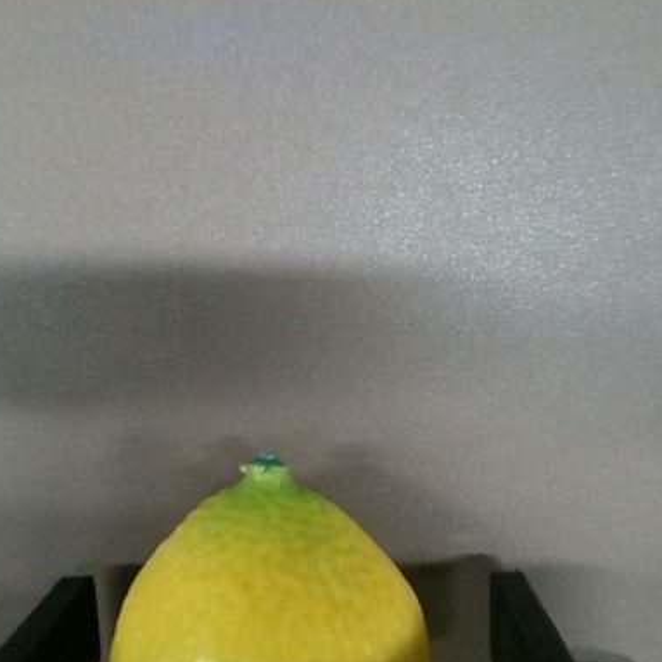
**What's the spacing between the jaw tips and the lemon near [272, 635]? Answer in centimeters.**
6.0 cm.

